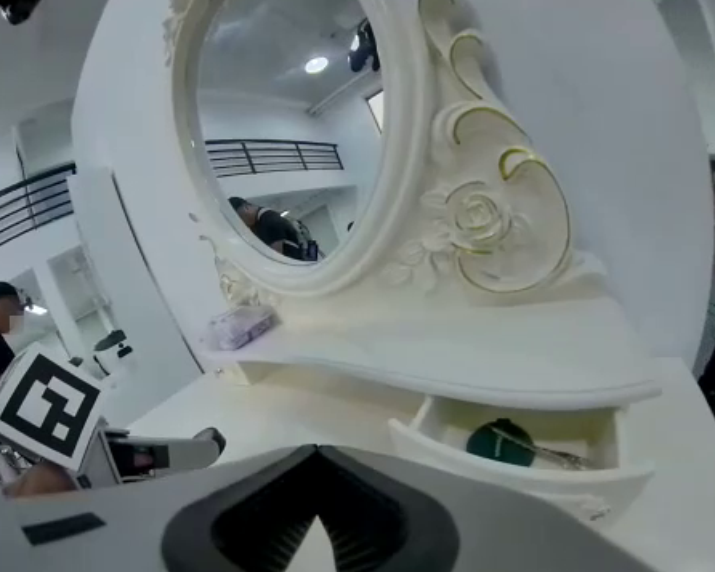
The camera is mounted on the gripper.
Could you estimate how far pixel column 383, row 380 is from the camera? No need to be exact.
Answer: 20 cm
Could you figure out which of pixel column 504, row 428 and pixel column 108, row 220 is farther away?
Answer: pixel column 108, row 220
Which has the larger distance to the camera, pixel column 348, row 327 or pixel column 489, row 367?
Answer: pixel column 348, row 327
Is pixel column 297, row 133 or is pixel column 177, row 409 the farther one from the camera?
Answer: pixel column 297, row 133
